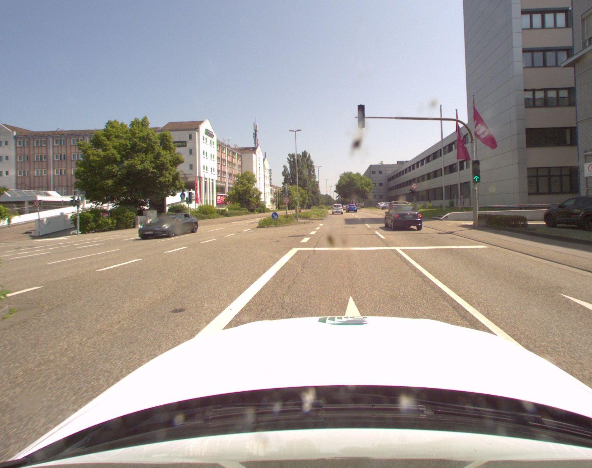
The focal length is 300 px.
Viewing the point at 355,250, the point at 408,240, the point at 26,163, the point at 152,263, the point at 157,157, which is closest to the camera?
the point at 152,263

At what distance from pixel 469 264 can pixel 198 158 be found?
60.1 meters

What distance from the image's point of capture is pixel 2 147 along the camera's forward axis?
66.5 meters

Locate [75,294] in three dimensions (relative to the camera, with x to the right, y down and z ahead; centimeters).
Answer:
(-394, 105, 631)

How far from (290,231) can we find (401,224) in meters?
6.41

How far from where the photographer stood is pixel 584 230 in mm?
11538

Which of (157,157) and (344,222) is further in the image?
(157,157)

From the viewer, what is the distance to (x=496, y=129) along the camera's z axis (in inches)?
968

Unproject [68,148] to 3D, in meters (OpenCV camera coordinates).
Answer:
(-43.58, -16.87, 64.50)

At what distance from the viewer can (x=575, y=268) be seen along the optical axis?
606cm

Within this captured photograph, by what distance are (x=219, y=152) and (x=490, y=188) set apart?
58600 mm

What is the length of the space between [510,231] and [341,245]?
7.72m

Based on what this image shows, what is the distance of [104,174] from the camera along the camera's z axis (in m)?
28.4

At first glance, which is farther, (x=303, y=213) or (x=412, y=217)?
(x=303, y=213)

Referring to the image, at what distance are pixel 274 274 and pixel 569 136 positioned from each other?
29.1m

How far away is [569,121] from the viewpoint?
21109mm

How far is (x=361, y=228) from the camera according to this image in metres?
18.5

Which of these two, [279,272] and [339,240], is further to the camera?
[339,240]

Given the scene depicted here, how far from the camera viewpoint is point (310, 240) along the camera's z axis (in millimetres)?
13084

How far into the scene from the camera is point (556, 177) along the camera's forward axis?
21854 millimetres

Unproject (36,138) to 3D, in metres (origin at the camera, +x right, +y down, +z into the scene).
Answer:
(-49.68, -18.70, 65.17)

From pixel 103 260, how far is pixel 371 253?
8.70 m

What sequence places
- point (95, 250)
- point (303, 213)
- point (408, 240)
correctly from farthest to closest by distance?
point (303, 213)
point (95, 250)
point (408, 240)
